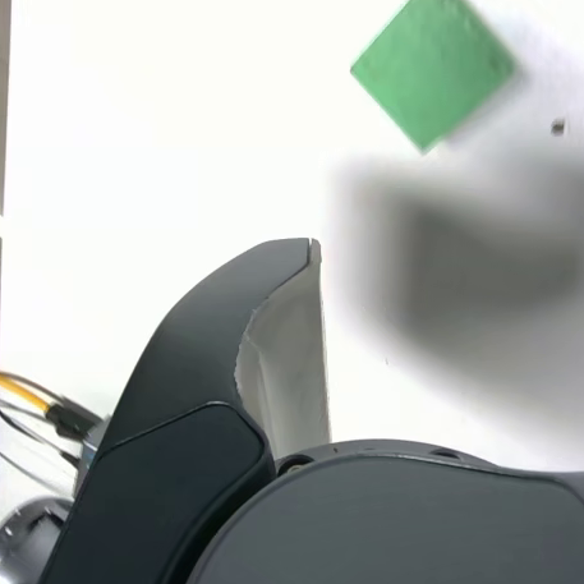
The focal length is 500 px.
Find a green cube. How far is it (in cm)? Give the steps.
Position in the image: (435, 64)
Opposite edges: (393, 20), (474, 111)
Span in pixels = sqrt((474 - 393)^2 + (111 - 20)^2) = 122 px
True span: about 4.0 cm
Depth = focal length * true span / span in pixels = 500 * 4.0 / 122 = 16.4 cm
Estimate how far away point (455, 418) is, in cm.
28.2
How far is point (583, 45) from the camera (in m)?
0.182
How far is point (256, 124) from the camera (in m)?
0.238
